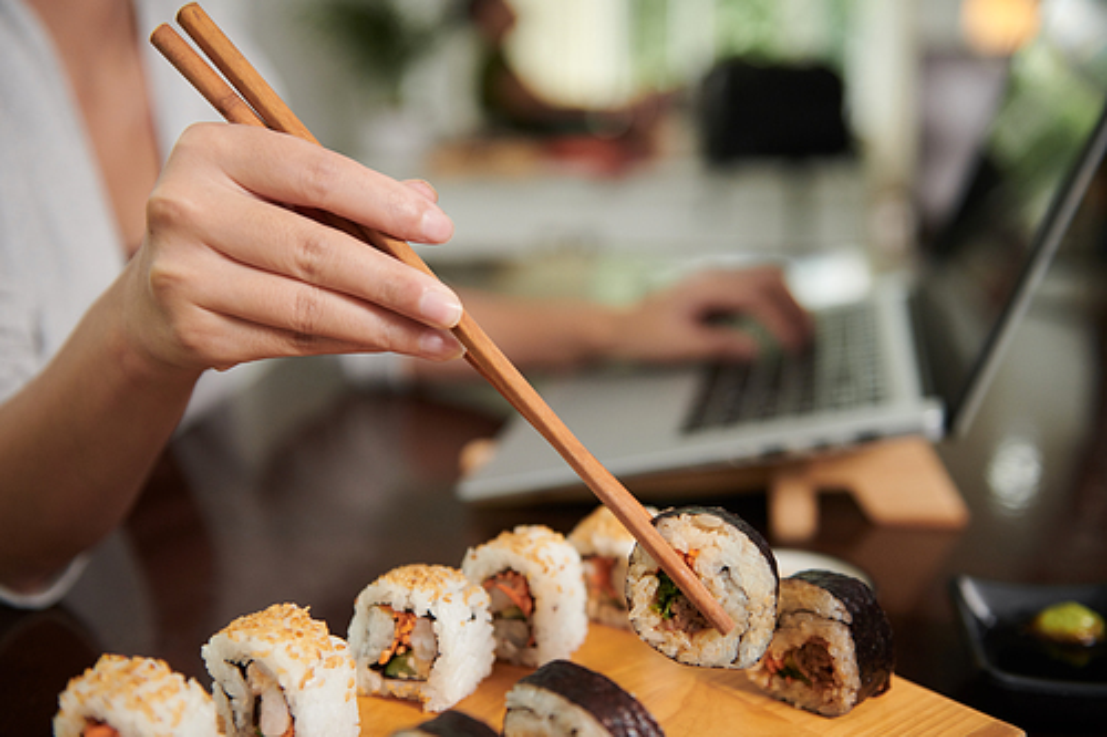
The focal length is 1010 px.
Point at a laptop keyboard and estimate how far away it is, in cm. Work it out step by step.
Pixel: (798, 375)
Edge pixels: (685, 423), (877, 346)
Span in the image = sqrt((877 - 685)**2 + (423 - 346)**2) = 207 px
True span ~ 11.9 cm
Depth = focal length * true span / span in the image = 1010 * 11.9 / 207 = 58.1 cm
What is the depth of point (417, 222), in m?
0.280
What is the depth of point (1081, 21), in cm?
60.7
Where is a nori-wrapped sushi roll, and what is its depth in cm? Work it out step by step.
Pixel: (574, 707)
Edge pixels: (508, 698), (652, 715)
Span in the image = sqrt((652 - 508)**2 + (715 - 698)**2) = 145 px
True span ~ 3.8 cm
Depth = focal length * true span / span in the image = 1010 * 3.8 / 145 = 26.5 cm
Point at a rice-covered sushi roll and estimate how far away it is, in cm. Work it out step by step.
Pixel: (133, 702)
Edge pixels: (58, 698), (213, 707)
Span in the image = sqrt((213 - 58)**2 + (707 - 698)**2) = 155 px
True span ~ 4.1 cm
Depth = focal length * true span / span in the image = 1010 * 4.1 / 155 = 26.7 cm
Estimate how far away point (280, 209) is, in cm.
29.4
